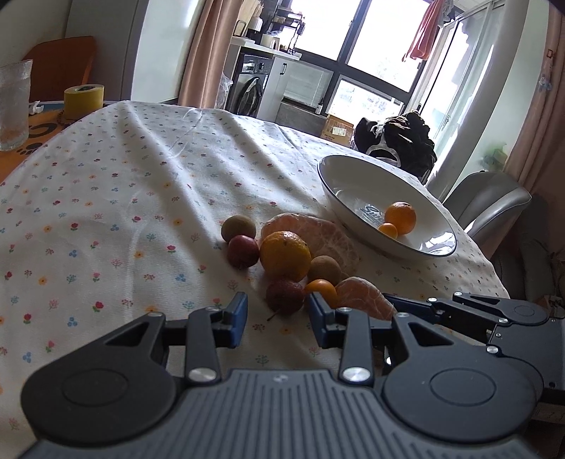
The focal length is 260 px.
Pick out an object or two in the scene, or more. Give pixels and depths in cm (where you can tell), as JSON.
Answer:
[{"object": "grey chair", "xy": [491, 205]}, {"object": "red fruit", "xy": [284, 296], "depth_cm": 17.0}]

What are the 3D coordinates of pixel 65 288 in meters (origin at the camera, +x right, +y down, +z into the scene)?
(-0.144, 0.036, 0.131)

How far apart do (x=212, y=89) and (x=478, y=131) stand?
53.99 inches

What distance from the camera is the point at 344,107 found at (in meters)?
2.58

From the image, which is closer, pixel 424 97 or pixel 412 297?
pixel 412 297

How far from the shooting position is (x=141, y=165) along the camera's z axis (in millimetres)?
258

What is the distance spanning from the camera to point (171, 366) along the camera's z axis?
12.6 cm

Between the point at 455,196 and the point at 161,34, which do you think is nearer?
the point at 161,34

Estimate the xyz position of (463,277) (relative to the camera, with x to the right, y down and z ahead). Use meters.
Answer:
(0.258, 0.058, 0.299)

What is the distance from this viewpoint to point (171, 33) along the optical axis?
0.73 meters

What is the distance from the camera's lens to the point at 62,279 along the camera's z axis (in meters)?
0.13

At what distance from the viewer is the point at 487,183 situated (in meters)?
0.95

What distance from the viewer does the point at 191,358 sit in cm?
6.6

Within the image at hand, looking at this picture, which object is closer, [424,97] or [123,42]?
[123,42]

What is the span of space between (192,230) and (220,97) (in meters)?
1.43

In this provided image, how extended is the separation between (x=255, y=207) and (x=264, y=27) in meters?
2.84

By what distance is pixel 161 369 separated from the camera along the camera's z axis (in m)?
0.06

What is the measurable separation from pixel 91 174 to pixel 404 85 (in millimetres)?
2902
